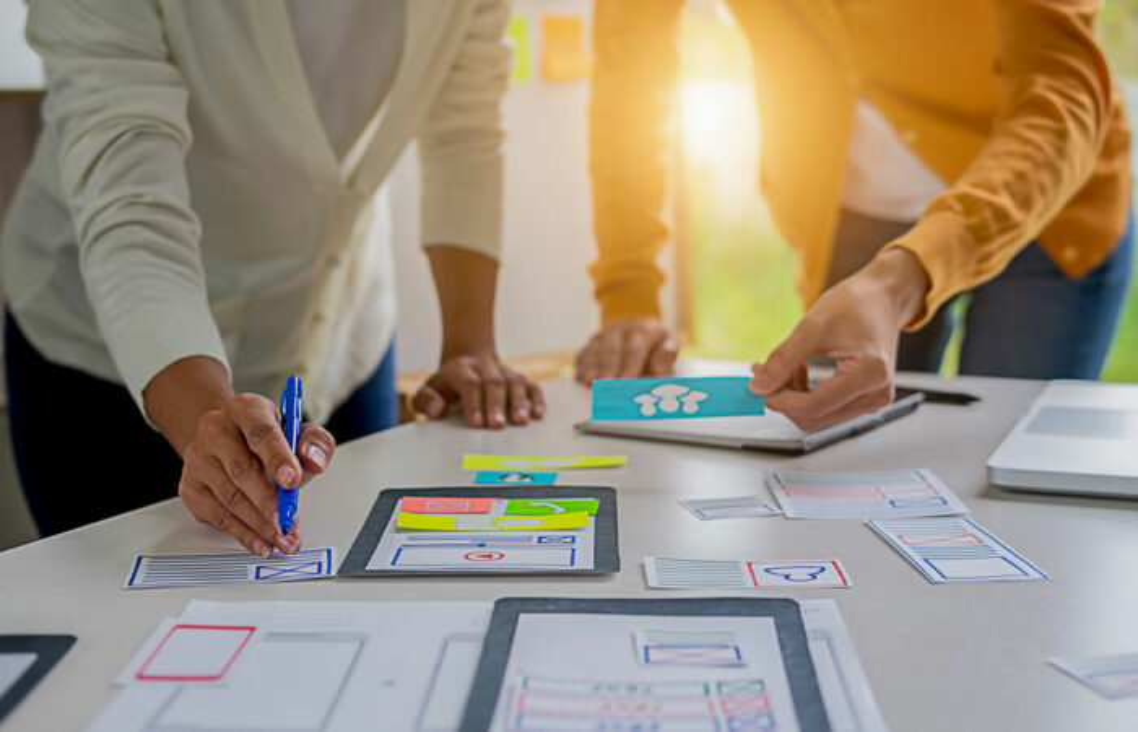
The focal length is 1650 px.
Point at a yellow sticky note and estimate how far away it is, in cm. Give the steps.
Location: (540, 462)
Endpoints: (462, 462), (626, 461)
Size in pixels = sqrt((626 - 462)^2 + (462 - 461)^2) = 164 px
True size: about 14.0 cm
Distance from the camera = focal length * true size / size in pixels = 1650 * 14.0 / 164 = 140.9 cm
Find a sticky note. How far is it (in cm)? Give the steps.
Location: (490, 522)
Endpoints: (395, 522), (587, 521)
Size in pixels = sqrt((587 - 395)^2 + (522 - 521)^2) = 192 px
True size: about 14.4 cm
Distance from the camera = focal length * true size / size in pixels = 1650 * 14.4 / 192 = 123.8 cm
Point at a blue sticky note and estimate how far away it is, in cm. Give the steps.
Location: (673, 397)
Endpoints: (594, 399), (761, 397)
Size in pixels = sqrt((761 - 594)^2 + (399 - 397)^2) = 167 px
True size: about 14.1 cm
Distance from the camera = focal length * true size / size in pixels = 1650 * 14.1 / 167 = 139.3 cm
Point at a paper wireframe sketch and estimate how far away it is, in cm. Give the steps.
Location: (228, 568)
Endpoints: (127, 573), (334, 563)
Size in pixels = sqrt((334 - 127)^2 + (573 - 563)^2) = 207 px
True size: about 14.5 cm
Distance from the camera = focal length * true size / size in pixels = 1650 * 14.5 / 207 = 115.6 cm
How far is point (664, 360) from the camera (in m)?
1.760
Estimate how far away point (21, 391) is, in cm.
166.9
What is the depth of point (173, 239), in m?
1.415
